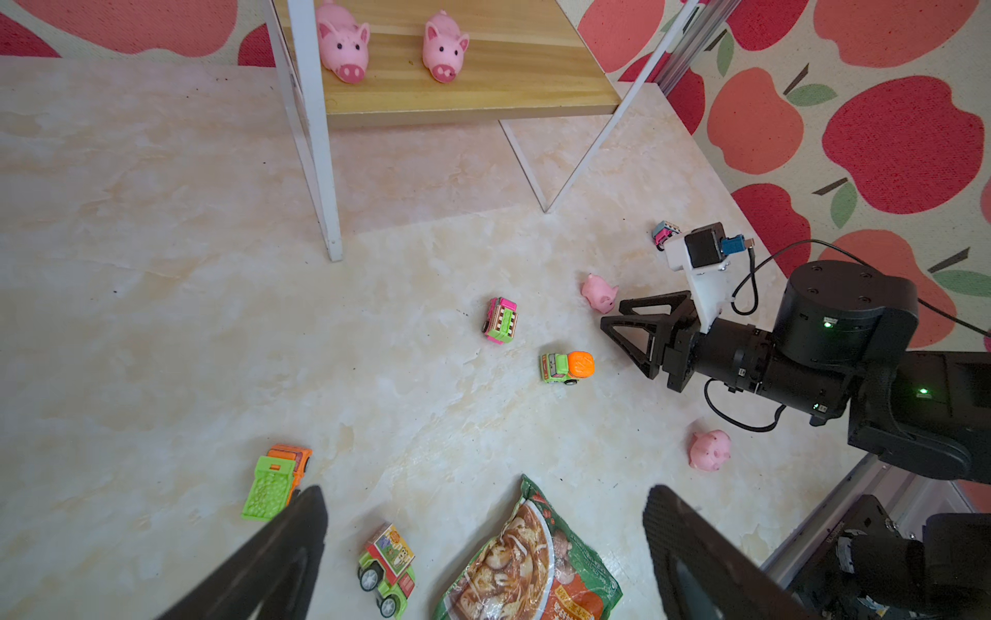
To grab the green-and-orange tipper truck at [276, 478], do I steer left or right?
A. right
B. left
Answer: B
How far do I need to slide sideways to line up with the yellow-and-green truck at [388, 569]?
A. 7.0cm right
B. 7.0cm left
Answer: B
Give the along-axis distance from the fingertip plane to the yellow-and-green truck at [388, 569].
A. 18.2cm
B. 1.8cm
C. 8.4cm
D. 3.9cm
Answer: C
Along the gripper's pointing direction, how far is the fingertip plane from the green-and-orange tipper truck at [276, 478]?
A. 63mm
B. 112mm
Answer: B
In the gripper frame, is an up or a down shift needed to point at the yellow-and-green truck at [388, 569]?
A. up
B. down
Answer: B
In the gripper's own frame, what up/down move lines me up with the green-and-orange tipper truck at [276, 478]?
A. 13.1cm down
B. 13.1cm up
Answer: A
